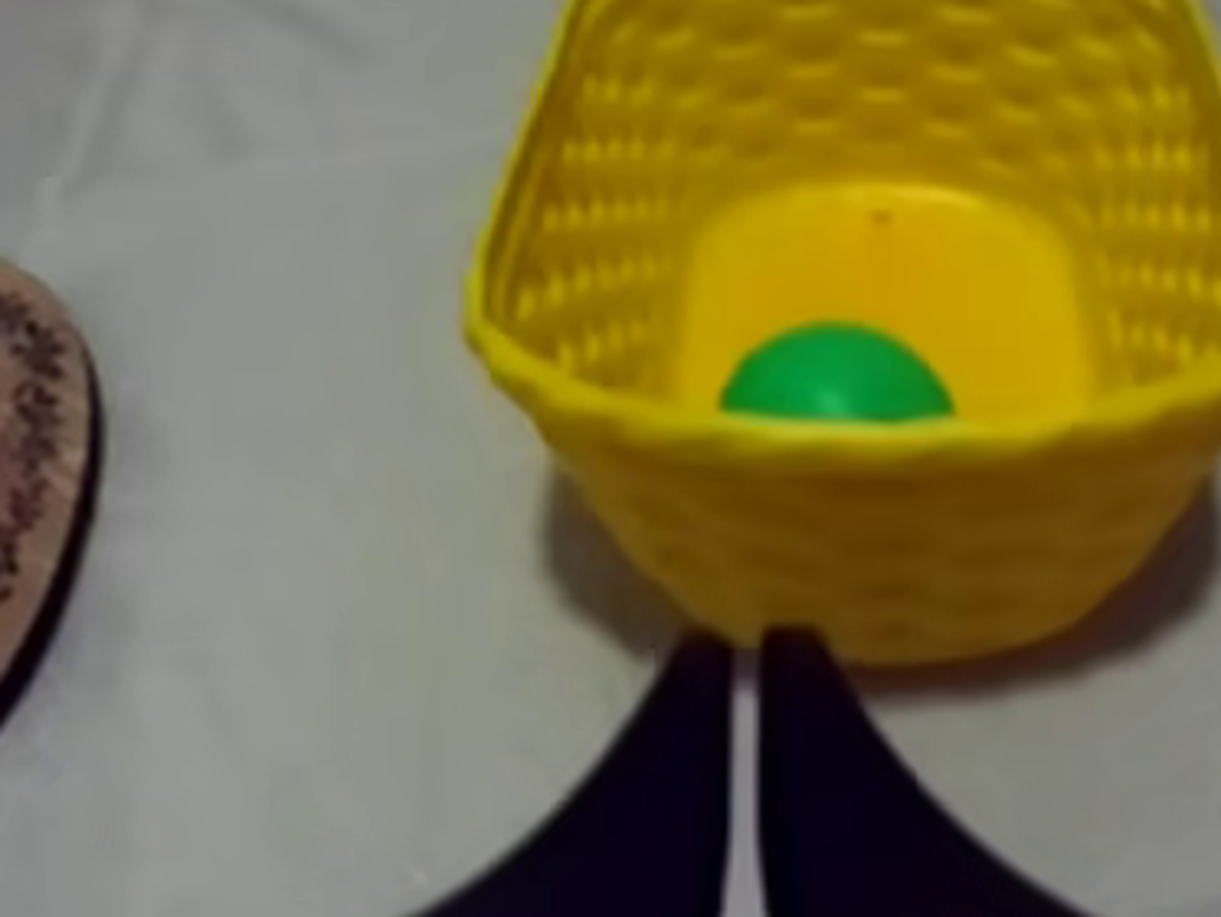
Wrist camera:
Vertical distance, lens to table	27.8 cm
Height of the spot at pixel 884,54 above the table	5.2 cm
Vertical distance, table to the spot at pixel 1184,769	0.0 cm
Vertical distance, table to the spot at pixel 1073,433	10.2 cm
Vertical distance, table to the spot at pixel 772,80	4.6 cm
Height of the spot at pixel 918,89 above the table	3.9 cm
